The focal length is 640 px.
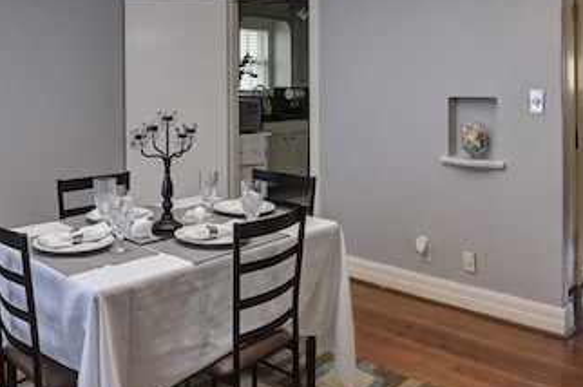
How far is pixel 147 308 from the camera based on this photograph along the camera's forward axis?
1.95 metres

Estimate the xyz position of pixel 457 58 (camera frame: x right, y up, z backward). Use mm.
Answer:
(944, 782, -3935)

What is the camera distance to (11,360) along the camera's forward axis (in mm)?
2058

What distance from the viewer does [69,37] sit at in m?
4.40

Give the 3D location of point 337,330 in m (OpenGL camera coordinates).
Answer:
(0.18, -0.57, -2.67)

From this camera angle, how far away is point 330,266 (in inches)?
106

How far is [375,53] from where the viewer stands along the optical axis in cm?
426

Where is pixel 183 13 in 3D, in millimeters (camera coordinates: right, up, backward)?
(-820, 1354, -4782)

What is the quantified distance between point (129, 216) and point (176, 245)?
241 mm

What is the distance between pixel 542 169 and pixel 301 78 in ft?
17.4

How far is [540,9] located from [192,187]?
2.60 metres

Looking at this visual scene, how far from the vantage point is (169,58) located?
4.77 meters

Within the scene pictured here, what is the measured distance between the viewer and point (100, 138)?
467 cm

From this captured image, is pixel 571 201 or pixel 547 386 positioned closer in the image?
pixel 547 386

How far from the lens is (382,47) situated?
423cm

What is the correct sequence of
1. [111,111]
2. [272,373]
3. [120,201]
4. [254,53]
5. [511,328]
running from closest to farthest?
[120,201]
[272,373]
[511,328]
[111,111]
[254,53]

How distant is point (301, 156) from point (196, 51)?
3.46 metres

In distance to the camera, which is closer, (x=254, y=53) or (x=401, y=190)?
(x=401, y=190)

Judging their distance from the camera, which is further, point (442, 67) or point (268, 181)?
point (442, 67)

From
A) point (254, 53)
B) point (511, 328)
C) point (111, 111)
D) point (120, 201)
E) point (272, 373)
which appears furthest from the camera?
point (254, 53)

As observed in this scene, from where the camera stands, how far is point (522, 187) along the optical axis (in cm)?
377

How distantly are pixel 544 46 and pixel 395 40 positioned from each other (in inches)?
35.0

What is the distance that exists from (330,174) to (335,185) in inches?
3.4
